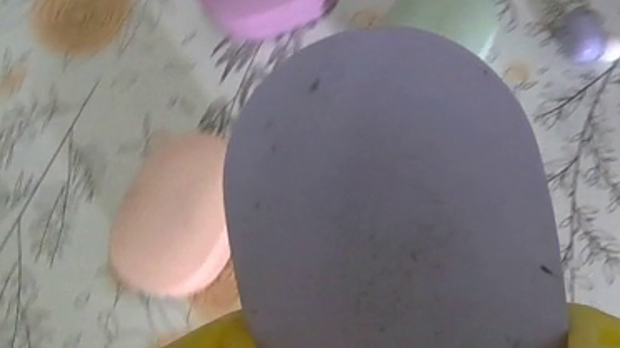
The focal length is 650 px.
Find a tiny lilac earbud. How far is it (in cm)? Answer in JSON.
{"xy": [584, 37], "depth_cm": 25.8}
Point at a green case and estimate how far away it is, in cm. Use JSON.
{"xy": [445, 14], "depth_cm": 24.8}
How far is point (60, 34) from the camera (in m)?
0.29
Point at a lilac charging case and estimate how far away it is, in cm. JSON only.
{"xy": [397, 262], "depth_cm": 7.6}
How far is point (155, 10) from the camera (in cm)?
29.0
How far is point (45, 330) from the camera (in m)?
0.24
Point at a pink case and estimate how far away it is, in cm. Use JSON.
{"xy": [170, 215], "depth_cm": 22.5}
